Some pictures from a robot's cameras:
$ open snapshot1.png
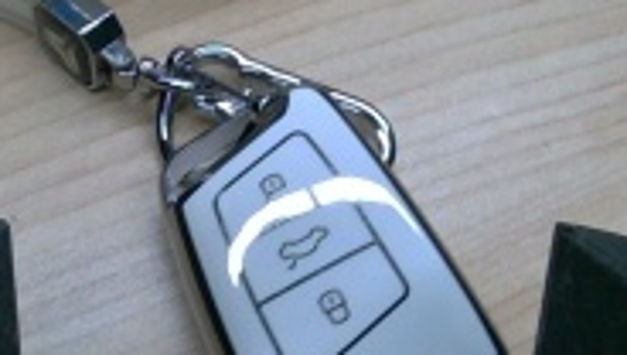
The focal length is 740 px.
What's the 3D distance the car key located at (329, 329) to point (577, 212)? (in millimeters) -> Around 66 mm, point to point.
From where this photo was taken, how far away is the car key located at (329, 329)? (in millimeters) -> Maybe 110 mm.
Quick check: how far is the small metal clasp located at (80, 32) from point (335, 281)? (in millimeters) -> About 66 mm, straight-line.
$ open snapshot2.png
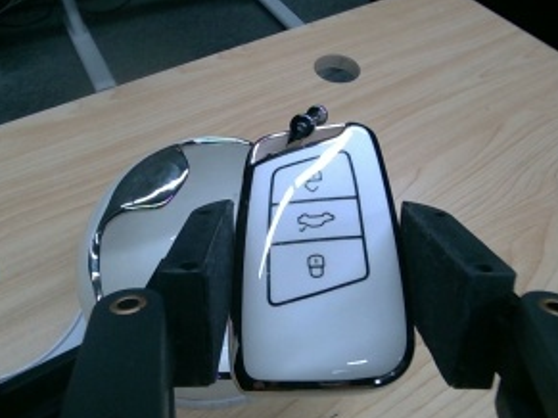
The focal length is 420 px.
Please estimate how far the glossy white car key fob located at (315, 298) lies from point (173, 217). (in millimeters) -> Just about 113 mm.
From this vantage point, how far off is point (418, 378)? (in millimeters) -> I'd estimate 264 mm.
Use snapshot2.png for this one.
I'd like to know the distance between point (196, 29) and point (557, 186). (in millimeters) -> Somewhere around 1504 mm.
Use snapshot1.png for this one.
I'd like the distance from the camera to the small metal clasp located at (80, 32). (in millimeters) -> It's 134 mm away.
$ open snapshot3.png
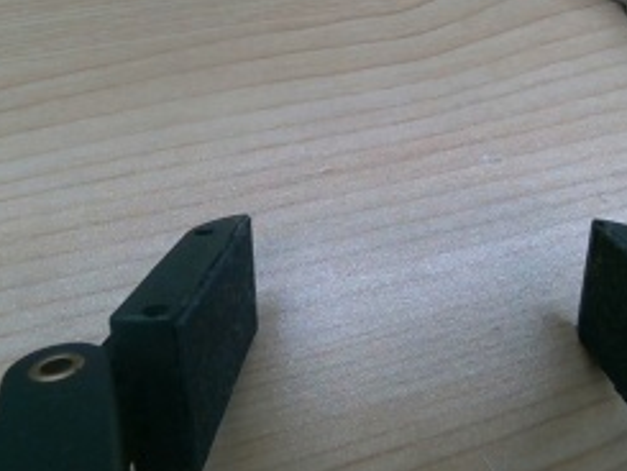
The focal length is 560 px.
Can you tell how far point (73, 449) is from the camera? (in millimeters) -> Depth: 54 mm.
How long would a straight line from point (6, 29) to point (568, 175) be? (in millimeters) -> Just about 148 mm.
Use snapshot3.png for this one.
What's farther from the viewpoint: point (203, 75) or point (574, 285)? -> It's point (203, 75).
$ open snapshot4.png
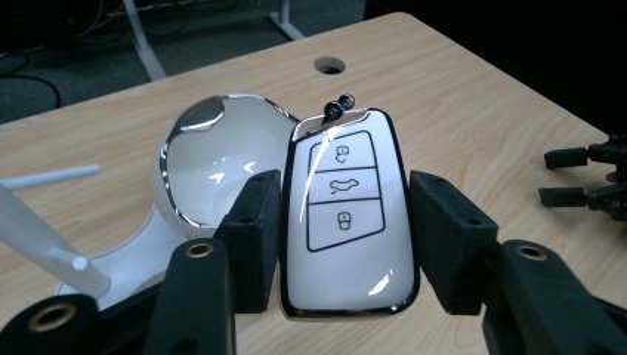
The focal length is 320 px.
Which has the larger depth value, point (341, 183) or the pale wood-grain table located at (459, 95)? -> The pale wood-grain table located at (459, 95) is farther.
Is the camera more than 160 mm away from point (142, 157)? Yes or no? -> yes
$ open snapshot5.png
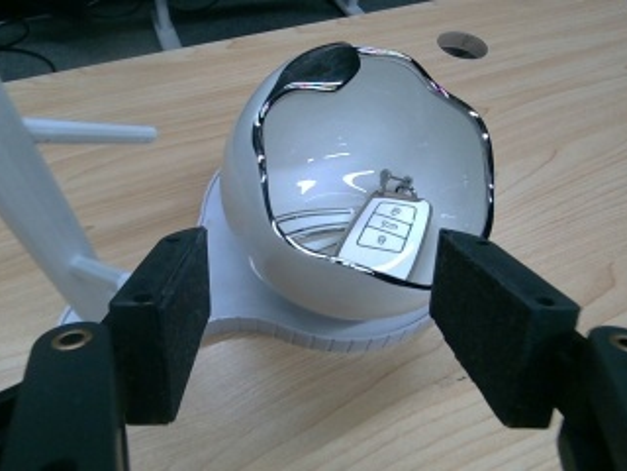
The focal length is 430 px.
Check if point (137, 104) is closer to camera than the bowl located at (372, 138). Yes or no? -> no
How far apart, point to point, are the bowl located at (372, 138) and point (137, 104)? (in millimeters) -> ~202 mm
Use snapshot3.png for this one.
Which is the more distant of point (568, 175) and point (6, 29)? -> Point (6, 29).
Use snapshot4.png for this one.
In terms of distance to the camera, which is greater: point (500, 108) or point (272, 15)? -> Point (272, 15) lies farther out.
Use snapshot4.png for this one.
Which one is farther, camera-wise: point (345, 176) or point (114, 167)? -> That would be point (114, 167).
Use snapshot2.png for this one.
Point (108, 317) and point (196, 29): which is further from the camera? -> Point (196, 29) is further away.
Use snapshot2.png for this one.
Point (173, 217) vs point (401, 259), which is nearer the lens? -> Point (401, 259).
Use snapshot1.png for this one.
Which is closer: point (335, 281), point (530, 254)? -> Closer: point (335, 281)
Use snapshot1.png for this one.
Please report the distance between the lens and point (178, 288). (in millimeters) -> Maybe 129 mm.
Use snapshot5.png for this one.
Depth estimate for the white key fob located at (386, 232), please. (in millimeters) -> 225 mm from the camera.
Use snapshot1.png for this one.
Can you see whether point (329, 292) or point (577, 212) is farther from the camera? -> That would be point (577, 212).
